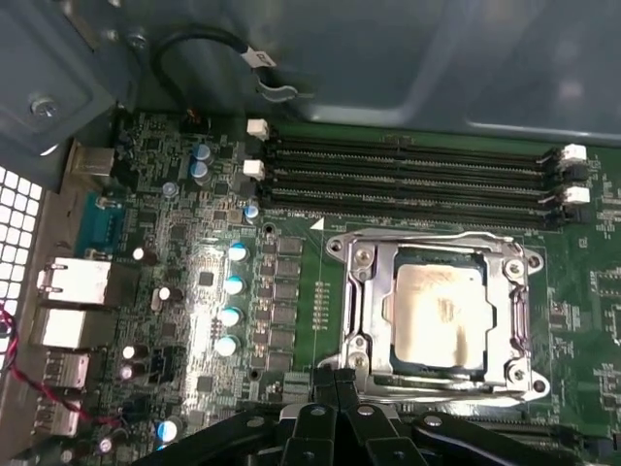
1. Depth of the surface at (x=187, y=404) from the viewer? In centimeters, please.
Roughly 16.6 cm from the viewpoint.
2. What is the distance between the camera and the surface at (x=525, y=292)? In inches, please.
Roughly 6.8 in from the viewpoint.
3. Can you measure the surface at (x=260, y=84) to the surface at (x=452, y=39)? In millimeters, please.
approx 80 mm
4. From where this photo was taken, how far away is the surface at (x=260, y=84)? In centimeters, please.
Looks like 17.0 cm.
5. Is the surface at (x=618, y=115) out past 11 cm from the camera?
yep
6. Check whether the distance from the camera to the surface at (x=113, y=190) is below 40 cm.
yep
